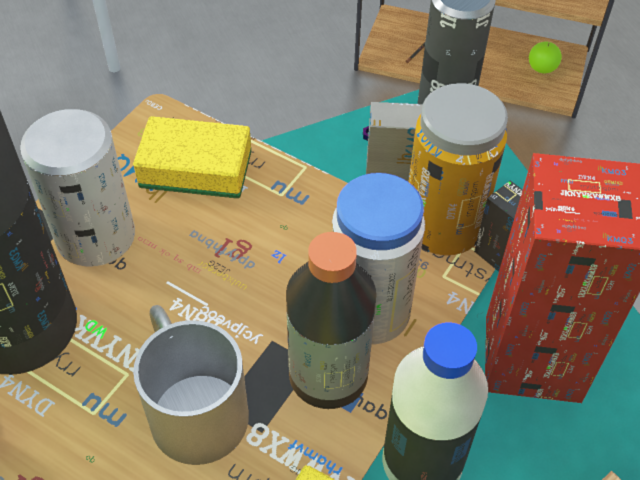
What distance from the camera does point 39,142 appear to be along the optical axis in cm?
66.4

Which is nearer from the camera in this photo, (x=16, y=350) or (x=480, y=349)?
(x=16, y=350)

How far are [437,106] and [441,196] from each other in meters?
0.070

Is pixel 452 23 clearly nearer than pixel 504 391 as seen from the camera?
No

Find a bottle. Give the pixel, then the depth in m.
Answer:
(435, 407), 0.538 m

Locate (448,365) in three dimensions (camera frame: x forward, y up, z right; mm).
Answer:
(513, -71, 72)

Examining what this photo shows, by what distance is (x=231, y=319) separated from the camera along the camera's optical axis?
71.8 cm

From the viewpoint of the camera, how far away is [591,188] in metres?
0.552

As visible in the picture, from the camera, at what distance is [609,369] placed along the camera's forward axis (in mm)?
696

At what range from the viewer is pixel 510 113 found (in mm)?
2110

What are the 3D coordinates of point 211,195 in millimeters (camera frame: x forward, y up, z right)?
(792, 39, -94)

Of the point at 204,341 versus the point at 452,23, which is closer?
the point at 204,341

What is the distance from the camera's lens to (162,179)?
2.569 feet

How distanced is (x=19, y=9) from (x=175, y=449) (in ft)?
6.418

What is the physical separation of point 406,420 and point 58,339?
11.18 inches

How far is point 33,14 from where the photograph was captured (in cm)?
230.7

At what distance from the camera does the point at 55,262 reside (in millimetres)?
657

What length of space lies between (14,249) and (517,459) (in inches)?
14.81
